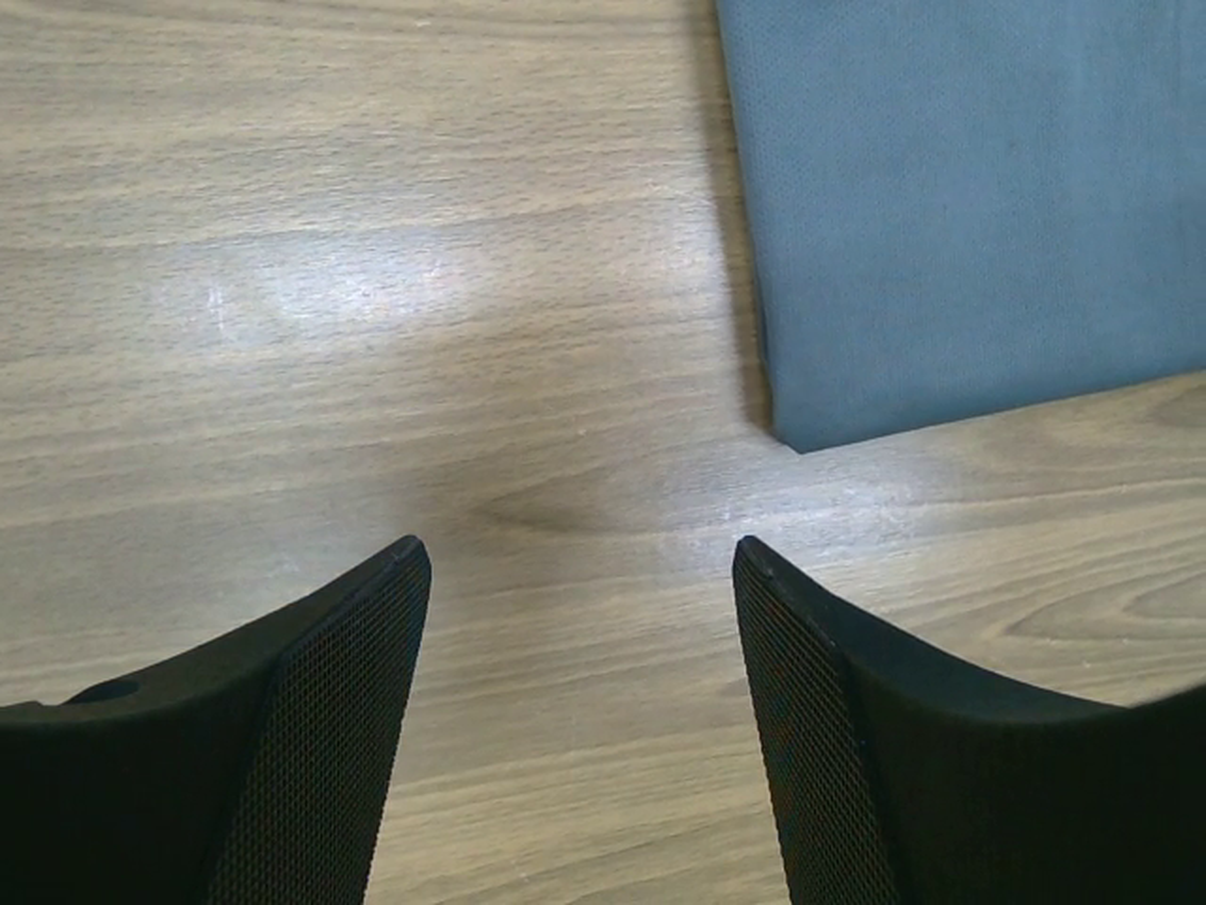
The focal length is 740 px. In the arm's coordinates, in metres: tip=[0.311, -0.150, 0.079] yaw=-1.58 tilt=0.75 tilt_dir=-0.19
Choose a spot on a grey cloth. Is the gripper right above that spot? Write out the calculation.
Grey cloth: pixel (973, 178)
Where the gripper would land: (549, 497)
Offset right in the image ~ 0.124 m
Offset up in the image ~ 0.091 m
Image right, in the arm's axes = (cos(yaw), sin(yaw)) = (cos(-1.58), sin(-1.58)) = (-0.009, -1.000)
Image up, in the arm's axes = (-sin(yaw), cos(yaw)) = (1.000, -0.009)
Move = offset right * image right + offset up * image up = 0.124 * (-0.009, -1.000) + 0.091 * (1.000, -0.009) = (0.090, -0.125) m
Goal = tip + move = (0.311, -0.150) + (0.090, -0.125) = (0.401, -0.275) m
Distance to move = sqrt(0.090**2 + (-0.125)**2) = 0.154 m
Lined up (within 0.02 m)? 0.154 >= 0.02, so no
